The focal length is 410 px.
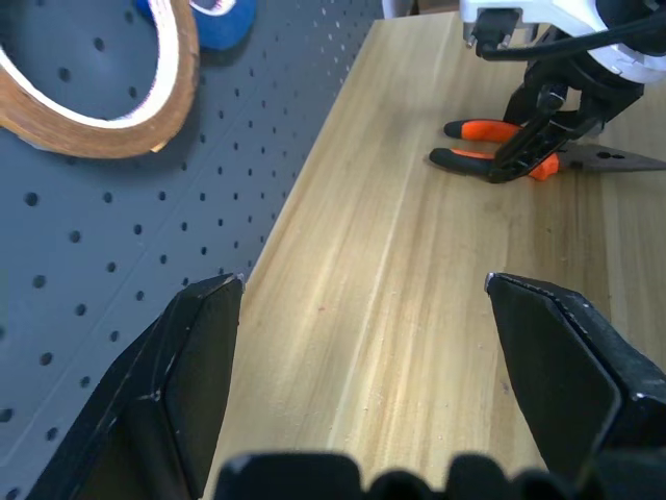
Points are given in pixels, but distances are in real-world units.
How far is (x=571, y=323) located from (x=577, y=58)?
20.9 centimetres

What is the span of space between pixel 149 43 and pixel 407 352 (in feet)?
0.74

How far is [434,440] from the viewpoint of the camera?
0.22 m

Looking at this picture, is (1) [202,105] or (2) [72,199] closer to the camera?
(2) [72,199]

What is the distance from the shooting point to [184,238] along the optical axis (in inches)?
9.72

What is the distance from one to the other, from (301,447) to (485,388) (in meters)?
0.11

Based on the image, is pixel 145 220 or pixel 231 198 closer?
pixel 145 220

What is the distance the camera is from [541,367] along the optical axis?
0.08m

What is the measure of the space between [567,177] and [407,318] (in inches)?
6.52

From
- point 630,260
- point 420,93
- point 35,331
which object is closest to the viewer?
point 35,331

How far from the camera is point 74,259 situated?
0.18 meters

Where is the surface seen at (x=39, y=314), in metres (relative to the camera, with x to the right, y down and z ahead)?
(-0.126, 0.027, 0.173)

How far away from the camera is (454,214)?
31.3cm

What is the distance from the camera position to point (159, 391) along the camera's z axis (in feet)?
0.20

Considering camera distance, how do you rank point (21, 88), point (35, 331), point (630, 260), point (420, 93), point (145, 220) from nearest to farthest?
point (21, 88)
point (35, 331)
point (145, 220)
point (630, 260)
point (420, 93)

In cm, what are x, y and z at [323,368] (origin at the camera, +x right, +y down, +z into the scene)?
(-0.6, 7.5, 26.4)

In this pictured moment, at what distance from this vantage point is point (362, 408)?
244 millimetres

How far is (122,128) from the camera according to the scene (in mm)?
175

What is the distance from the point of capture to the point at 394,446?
0.23 m

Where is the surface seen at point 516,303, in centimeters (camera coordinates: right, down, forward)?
(4.1, 1.2, 9.2)

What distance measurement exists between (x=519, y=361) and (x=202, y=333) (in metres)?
0.07

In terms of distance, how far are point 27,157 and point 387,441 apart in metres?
0.22

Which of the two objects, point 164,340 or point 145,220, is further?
point 145,220
